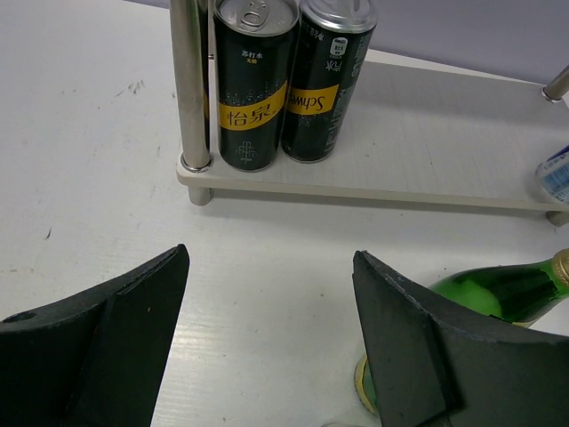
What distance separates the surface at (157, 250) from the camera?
35.0 centimetres
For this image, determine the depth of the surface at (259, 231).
37.8 centimetres
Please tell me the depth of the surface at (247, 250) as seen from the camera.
36.6 centimetres
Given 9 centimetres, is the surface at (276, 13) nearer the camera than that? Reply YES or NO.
NO
